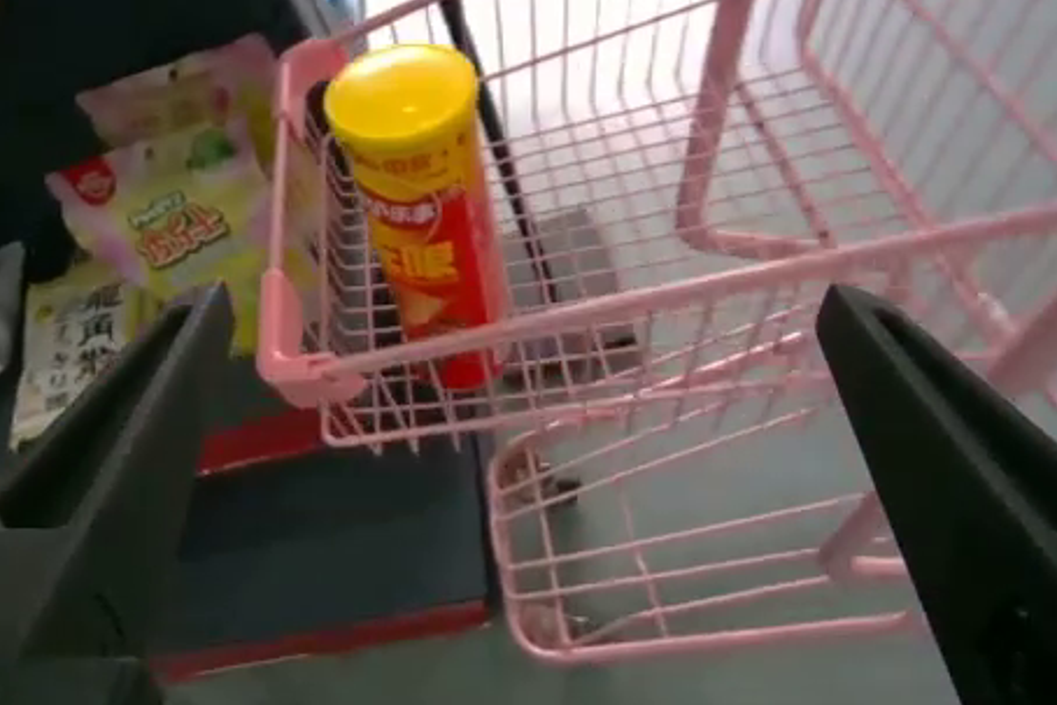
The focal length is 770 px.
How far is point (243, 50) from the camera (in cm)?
63.5
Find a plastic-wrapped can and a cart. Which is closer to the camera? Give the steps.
Plastic-wrapped can: pixel (401, 96), depth ≈ 33.7 cm
Cart: pixel (715, 73), depth ≈ 64.9 cm
Compare the depths: 33.7 < 64.9
Closer: plastic-wrapped can
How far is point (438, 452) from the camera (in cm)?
102.5
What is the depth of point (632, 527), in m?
1.000
